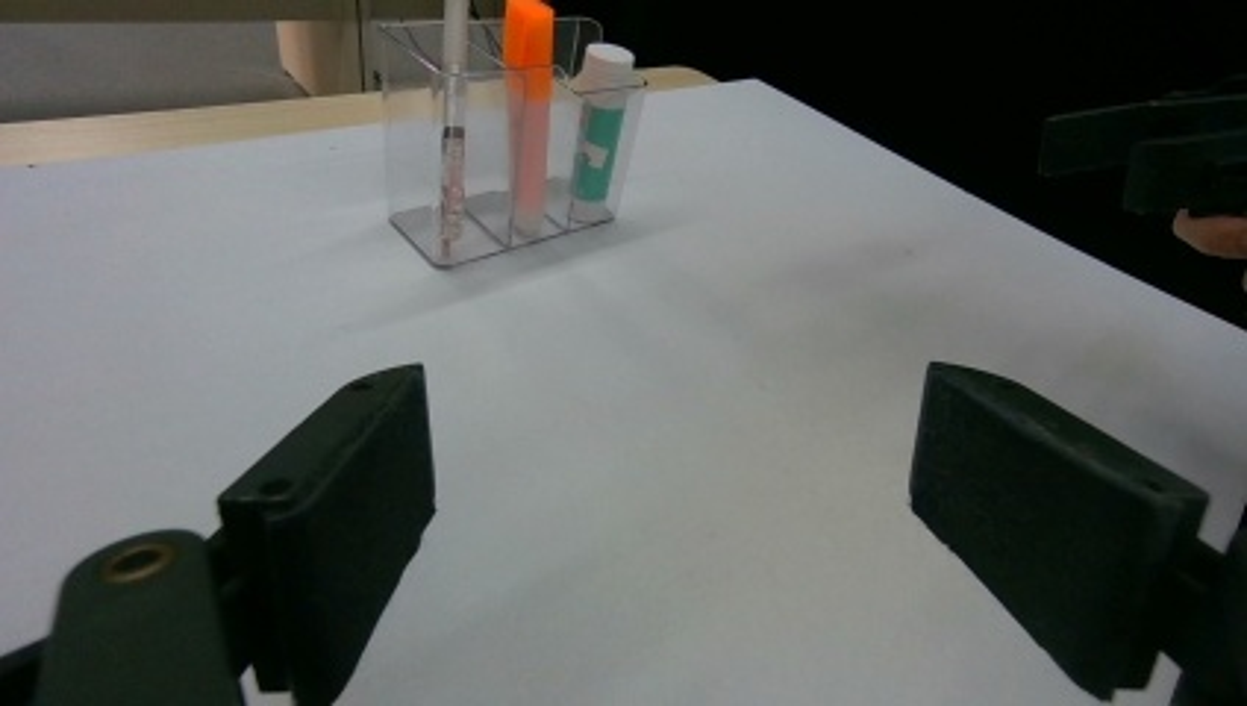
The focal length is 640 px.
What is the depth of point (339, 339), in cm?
28.0
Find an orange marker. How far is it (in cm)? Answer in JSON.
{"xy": [524, 122], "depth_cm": 30.4}
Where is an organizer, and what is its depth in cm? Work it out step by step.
Position in the image: (548, 151)
Edge pixels: (387, 146), (634, 132)
Size in pixels = √((634 - 387)² + (146 - 132)²) = 247 px
Real size ≈ 13.1 cm
Distance from the camera = focal length · real size / size in pixels = 640 · 13.1 / 247 = 33.9 cm
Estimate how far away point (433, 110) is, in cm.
28.2
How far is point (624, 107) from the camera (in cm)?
34.1
